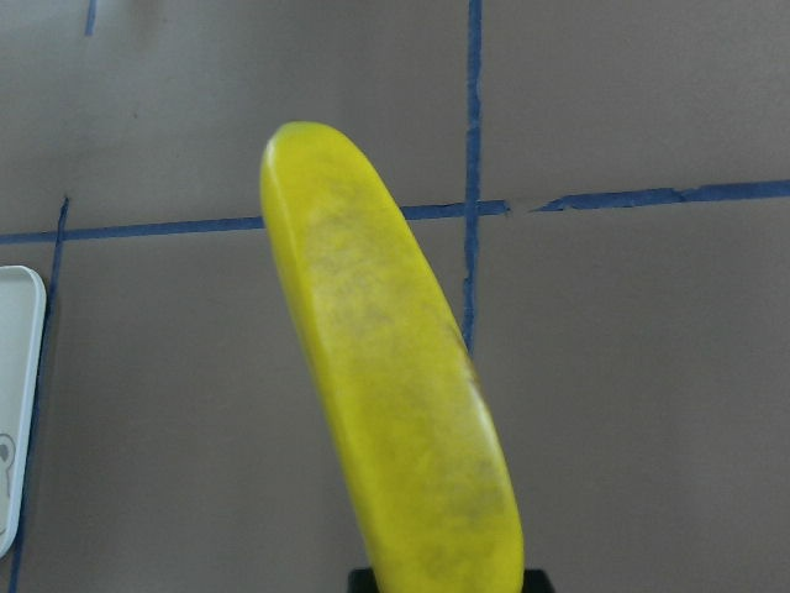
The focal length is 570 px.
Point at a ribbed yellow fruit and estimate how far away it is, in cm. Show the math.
Position in the image: (377, 328)
Opposite edges: (317, 385), (461, 339)
Apparent span = sqrt((461 - 317)^2 + (385 - 339)^2) = 151 px
Actual span: about 3.7 cm
Depth = focal length * actual span / apparent span = 570 * 3.7 / 151 = 14.0 cm
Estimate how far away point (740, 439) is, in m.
0.314
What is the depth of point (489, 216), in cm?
38.6
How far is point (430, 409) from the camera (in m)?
0.129
